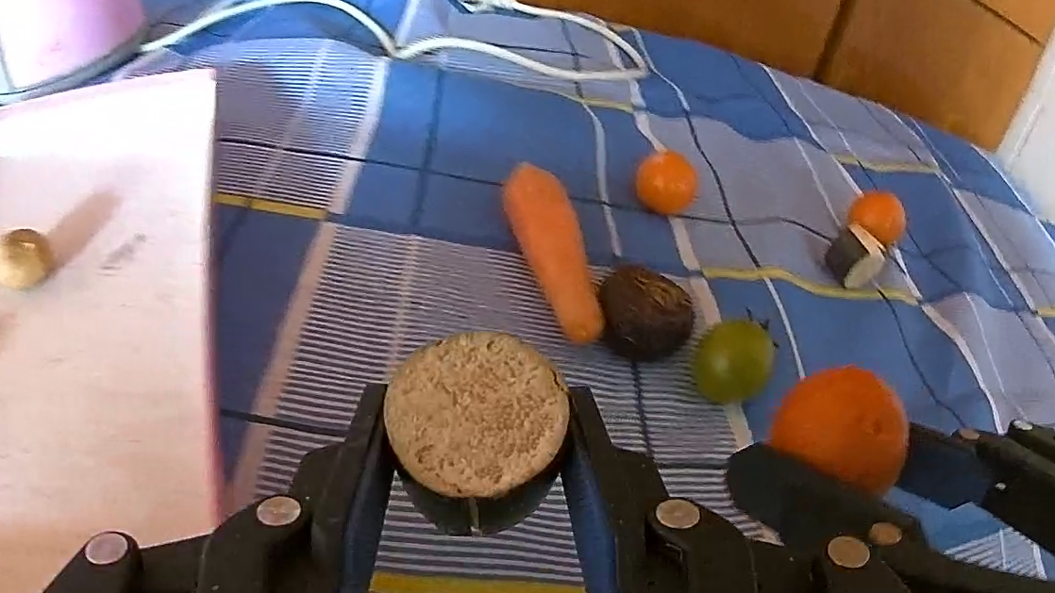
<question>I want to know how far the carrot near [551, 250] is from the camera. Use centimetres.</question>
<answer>Roughly 23.3 centimetres.</answer>
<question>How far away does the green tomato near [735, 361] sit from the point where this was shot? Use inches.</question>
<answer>The camera is 7.7 inches from the green tomato near [735, 361].</answer>
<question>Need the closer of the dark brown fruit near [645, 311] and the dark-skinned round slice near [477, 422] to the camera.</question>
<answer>I'd say the dark-skinned round slice.</answer>
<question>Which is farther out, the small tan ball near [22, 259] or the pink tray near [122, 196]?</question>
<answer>The pink tray sits farther back.</answer>
